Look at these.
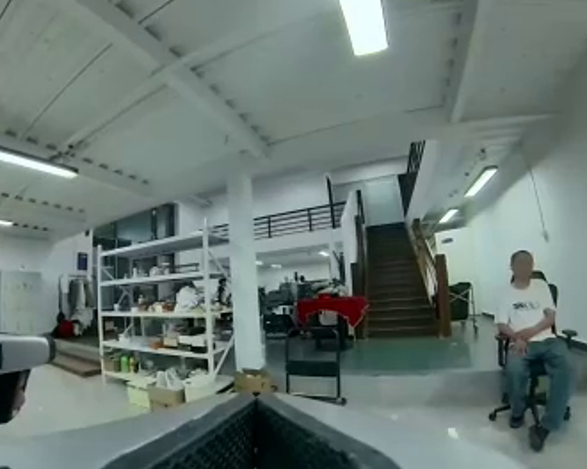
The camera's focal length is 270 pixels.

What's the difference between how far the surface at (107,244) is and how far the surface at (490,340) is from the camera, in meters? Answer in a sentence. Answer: Along the optical axis, the surface at (107,244) is offset behind the surface at (490,340) by 2.20 m.
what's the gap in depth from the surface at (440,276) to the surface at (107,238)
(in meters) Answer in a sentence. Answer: Along the viewing axis, the surface at (107,238) lies beyond the surface at (440,276) by 1.43 m.
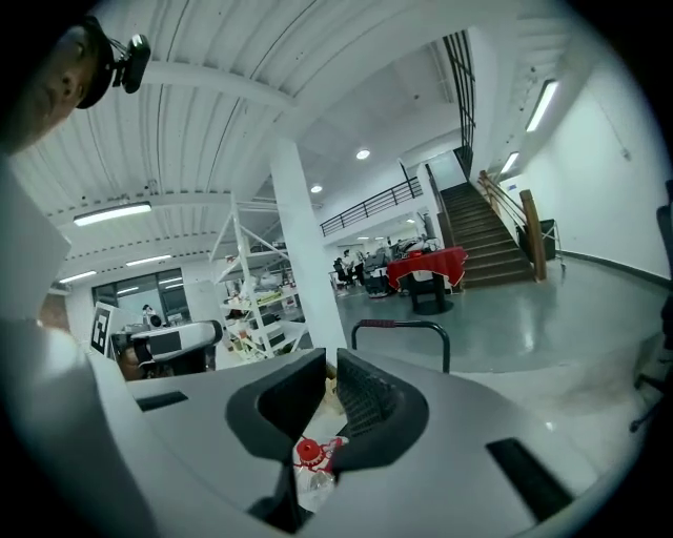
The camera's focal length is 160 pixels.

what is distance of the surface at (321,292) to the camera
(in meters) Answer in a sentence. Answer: The distance from the camera to the surface at (321,292) comes out to 1.47 m.
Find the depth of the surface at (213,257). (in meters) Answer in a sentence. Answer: The distance between the lens and the surface at (213,257) is 2.28 m.
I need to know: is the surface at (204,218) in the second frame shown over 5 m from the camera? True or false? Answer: False
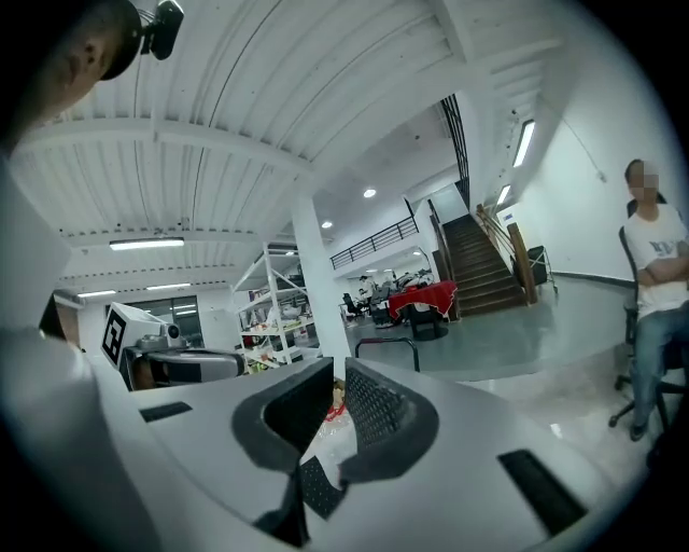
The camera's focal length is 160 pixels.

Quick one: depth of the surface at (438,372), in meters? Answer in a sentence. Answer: The surface at (438,372) is at a depth of 1.28 m.
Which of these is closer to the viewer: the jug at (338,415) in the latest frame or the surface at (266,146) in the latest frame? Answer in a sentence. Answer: Comparing the jug at (338,415) in the latest frame with the surface at (266,146) in the latest frame, the nearer to the camera is the jug at (338,415) in the latest frame.
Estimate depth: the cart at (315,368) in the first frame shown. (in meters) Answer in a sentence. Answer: The distance between the lens and the cart at (315,368) in the first frame shown is 2.27 m.
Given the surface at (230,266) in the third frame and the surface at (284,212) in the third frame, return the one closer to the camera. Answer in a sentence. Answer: Of the surface at (230,266) in the third frame and the surface at (284,212) in the third frame, nearest the camera position is the surface at (284,212) in the third frame.
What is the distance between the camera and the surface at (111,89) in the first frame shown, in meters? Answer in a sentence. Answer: Looking through the camera, the surface at (111,89) in the first frame shown is about 1.84 m away.
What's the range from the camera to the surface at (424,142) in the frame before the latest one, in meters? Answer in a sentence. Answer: The surface at (424,142) in the frame before the latest one lies at roughly 5.02 m from the camera.
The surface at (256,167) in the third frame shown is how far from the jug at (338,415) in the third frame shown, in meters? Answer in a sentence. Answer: Between the jug at (338,415) in the third frame shown and the surface at (256,167) in the third frame shown, the distance is 2.46 m.
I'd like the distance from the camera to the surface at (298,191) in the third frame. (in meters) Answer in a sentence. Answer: The surface at (298,191) in the third frame appears at a camera distance of 2.03 m.
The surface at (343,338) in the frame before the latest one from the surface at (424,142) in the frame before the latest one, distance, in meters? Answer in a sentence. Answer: The distance from the surface at (343,338) in the frame before the latest one to the surface at (424,142) in the frame before the latest one is 7.98 m.
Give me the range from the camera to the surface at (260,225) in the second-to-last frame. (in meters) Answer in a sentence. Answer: Along the camera's viewing axis, the surface at (260,225) in the second-to-last frame is 1.69 m out.
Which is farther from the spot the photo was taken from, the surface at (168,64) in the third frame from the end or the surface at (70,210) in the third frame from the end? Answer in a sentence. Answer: Of the two, the surface at (168,64) in the third frame from the end and the surface at (70,210) in the third frame from the end, the farther is the surface at (70,210) in the third frame from the end.
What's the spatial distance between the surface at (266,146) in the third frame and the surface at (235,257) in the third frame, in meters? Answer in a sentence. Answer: A string stretched from the surface at (266,146) in the third frame to the surface at (235,257) in the third frame would measure 3.29 m.
